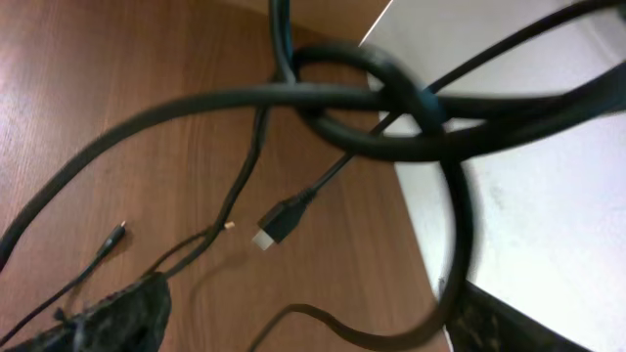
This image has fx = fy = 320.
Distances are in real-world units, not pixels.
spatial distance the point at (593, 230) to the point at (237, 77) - 57.8 cm.
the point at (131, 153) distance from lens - 43.2 cm.
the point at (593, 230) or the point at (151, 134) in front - The point at (593, 230).
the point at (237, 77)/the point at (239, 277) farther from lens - The point at (237, 77).
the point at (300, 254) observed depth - 47.7 cm.
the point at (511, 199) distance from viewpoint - 46.5 cm.
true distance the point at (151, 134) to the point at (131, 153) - 4.2 cm.
